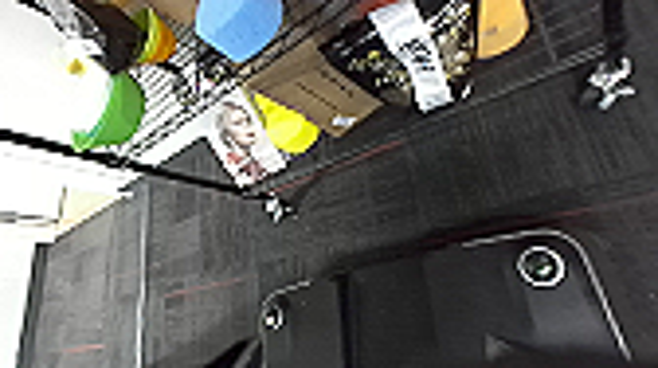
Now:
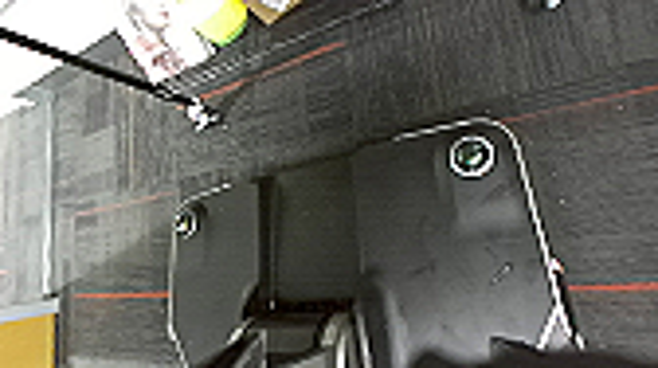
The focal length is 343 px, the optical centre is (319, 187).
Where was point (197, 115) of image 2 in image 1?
[274, 208]
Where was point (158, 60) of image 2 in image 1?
[244, 169]
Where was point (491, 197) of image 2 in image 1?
[566, 307]
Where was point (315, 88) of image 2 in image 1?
[380, 180]
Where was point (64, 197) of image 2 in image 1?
[156, 278]
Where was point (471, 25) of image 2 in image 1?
[526, 122]
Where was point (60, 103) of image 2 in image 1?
[156, 195]
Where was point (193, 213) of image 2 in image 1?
[279, 307]
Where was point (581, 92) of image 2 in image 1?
[651, 183]
